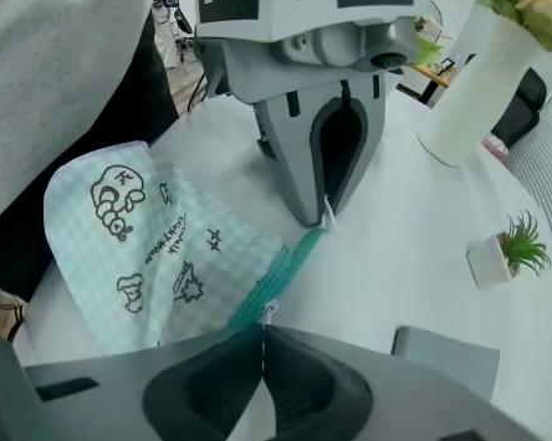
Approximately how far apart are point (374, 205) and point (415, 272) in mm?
76

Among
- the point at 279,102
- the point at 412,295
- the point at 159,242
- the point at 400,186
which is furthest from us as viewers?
the point at 400,186

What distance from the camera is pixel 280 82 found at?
74 mm

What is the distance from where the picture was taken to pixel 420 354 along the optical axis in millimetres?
100

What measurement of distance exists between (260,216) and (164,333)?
4.39 inches

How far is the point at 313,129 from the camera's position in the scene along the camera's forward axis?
9.8 centimetres

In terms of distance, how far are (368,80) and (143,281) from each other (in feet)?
0.610

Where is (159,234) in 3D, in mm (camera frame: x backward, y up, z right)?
(-116, -9, -80)

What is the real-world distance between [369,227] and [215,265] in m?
0.139

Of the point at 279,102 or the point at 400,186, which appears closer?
the point at 279,102

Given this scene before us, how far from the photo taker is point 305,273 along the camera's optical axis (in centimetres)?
13.8

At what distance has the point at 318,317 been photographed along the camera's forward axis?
0.122 m

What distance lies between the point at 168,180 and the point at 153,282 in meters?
0.078

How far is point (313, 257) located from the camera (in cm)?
14.5

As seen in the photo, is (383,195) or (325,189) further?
(383,195)

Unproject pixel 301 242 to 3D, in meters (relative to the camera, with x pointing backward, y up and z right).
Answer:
(-0.139, -0.017, 0.019)

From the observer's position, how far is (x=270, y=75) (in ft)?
0.230

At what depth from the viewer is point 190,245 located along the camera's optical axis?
109 millimetres

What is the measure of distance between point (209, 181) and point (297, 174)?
99 millimetres

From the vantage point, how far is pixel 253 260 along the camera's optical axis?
11.6 cm

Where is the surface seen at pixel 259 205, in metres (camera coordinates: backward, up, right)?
(-0.164, 0.013, -0.015)

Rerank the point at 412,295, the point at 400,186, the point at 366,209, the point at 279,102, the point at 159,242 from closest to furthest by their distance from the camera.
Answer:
the point at 279,102 < the point at 159,242 < the point at 412,295 < the point at 366,209 < the point at 400,186
